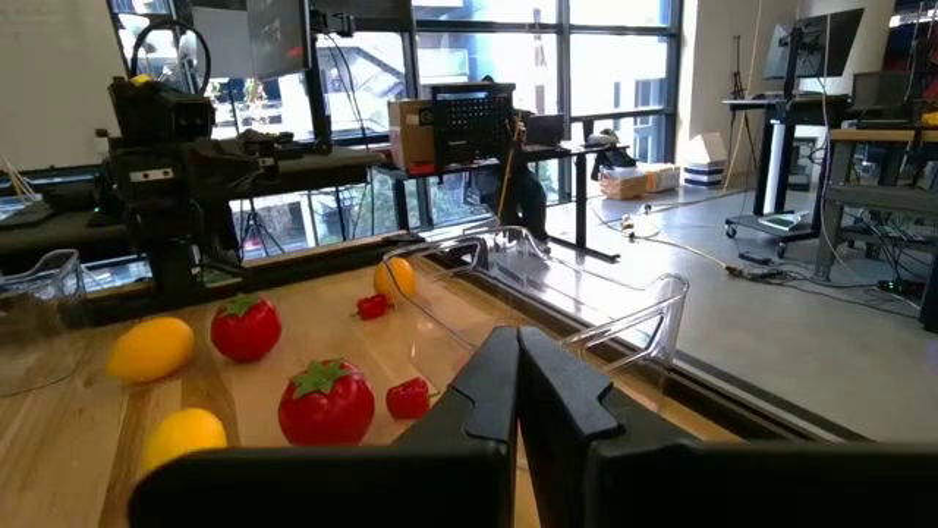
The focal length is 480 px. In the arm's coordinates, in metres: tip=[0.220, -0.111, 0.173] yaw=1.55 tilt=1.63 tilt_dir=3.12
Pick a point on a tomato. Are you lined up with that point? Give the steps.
Tomato: at (327, 401)
Going straight down, the gripper lands: below the picture
Error right in the picture ≈ -0.124 m
Error up in the picture ≈ 0.189 m
Picture right, in the arm's axes = (cos(yaw), sin(yaw)) = (cos(1.55), sin(1.55)) = (0.021, 1.000)
Picture up, in the arm's axes = (-sin(yaw), cos(yaw)) = (-1.000, 0.021)
Move = error right × picture right + error up × picture up = -0.124 × (0.021, 1.000) + 0.189 × (-1.000, 0.021) = (-0.192, -0.120) m
Goal = tip + move = (0.220, -0.111) + (-0.192, -0.120) = (0.028, -0.231) m
Length of the move = √((-0.192)² + (-0.120)²) = 0.226 m
Lined up (within 0.02 m)? 0.226 ≥ 0.02, so no
